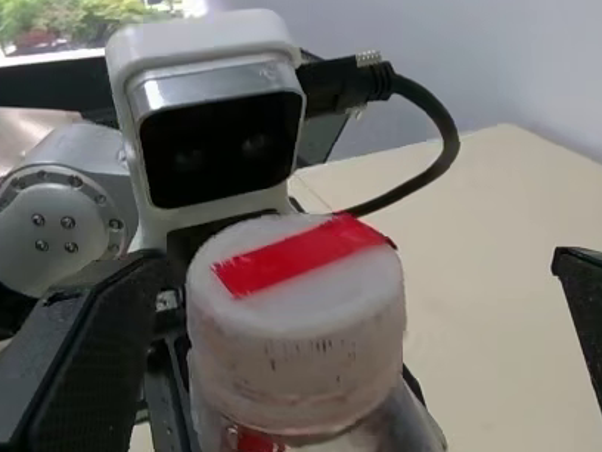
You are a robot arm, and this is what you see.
Along the camera's viewing axis, the cap at (292, 302) is 9.2 cm out.
Measured in 3D, the distance from the cap at (292, 302) to pixel (353, 380) is 1.6 cm.
The camera is separated from pixel (267, 93) by 13.7 cm.
Of pixel (353, 380) and pixel (104, 177), the more distant from the viewpoint is pixel (104, 177).
